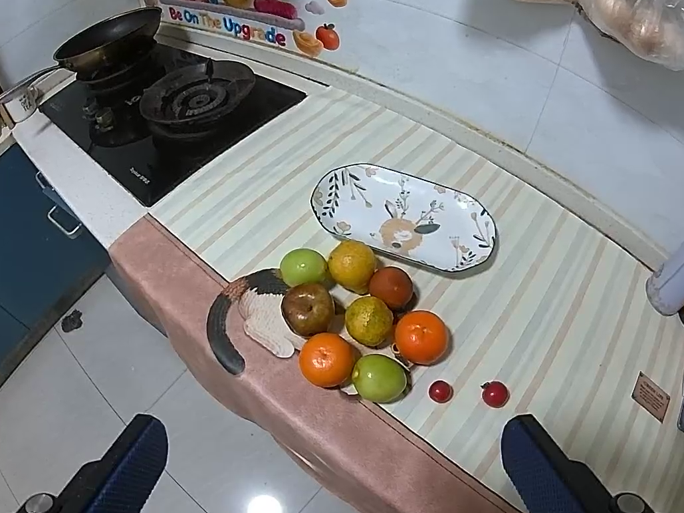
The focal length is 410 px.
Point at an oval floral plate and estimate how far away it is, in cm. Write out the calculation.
Location: (416, 219)
Endpoints: (315, 186), (494, 246)
Size in pixels = √((494 - 315)² + (246 - 186)²) = 189 px
True size ≈ 27.9 cm
Distance = focal length × true size / size in pixels = 410 × 27.9 / 189 = 60.5 cm
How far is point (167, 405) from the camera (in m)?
1.235
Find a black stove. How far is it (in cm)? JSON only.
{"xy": [95, 111], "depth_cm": 73.4}
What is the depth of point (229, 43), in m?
0.876
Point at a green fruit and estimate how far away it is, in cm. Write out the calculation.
Location: (379, 378)
Endpoints: (354, 366), (403, 391)
Size in pixels = √((403 - 354)² + (391 - 366)²) = 55 px
True size ≈ 6.2 cm
Distance = focal length × true size / size in pixels = 410 × 6.2 / 55 = 46.2 cm
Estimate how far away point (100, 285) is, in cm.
146.4
